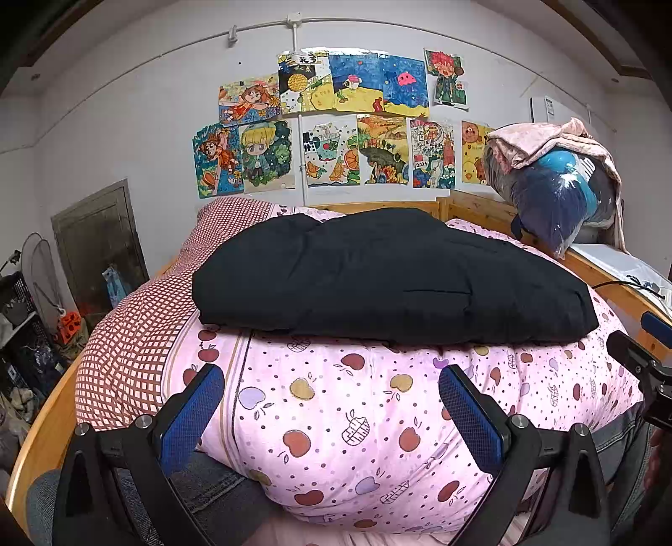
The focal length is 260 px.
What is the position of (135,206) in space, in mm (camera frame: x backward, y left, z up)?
(-1103, 1114, 489)

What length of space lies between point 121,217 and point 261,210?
1163 mm

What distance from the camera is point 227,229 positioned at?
0.579 metres

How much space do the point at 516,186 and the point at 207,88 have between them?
140.2 centimetres

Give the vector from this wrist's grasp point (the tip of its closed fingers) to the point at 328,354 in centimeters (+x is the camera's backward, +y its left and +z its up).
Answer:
(-9.1, 0.3, -1.9)

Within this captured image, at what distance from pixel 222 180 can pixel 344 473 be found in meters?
1.306

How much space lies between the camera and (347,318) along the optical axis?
21.0 centimetres

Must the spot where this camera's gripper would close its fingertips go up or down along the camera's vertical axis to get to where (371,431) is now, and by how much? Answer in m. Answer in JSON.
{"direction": "down", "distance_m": 0.067}

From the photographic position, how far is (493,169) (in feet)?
2.436

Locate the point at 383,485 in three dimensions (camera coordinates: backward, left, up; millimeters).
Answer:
(-148, -37, -140)

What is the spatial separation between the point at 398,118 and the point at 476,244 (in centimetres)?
115.6

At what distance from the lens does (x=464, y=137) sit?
1.102m

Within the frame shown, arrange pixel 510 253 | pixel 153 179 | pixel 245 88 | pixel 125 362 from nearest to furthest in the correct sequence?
pixel 125 362
pixel 510 253
pixel 245 88
pixel 153 179

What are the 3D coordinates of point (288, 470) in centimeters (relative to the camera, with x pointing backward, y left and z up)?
(-14.7, 3.0, -12.2)

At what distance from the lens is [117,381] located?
18.7 centimetres

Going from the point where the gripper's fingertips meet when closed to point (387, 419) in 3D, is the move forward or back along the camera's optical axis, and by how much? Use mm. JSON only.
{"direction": "forward", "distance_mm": 46}

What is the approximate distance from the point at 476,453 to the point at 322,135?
1.290 m

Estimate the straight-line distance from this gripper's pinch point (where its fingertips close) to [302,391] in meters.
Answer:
0.074

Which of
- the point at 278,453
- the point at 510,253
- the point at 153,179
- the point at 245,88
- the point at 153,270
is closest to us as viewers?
the point at 278,453

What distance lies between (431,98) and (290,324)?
1414 mm

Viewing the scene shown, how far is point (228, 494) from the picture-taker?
0.152m

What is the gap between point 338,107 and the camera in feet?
3.304

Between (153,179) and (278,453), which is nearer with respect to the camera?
(278,453)

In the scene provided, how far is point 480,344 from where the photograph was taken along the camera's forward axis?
0.245 meters

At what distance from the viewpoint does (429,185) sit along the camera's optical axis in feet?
4.004

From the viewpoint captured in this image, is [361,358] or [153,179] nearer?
[361,358]

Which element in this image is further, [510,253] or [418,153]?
[418,153]
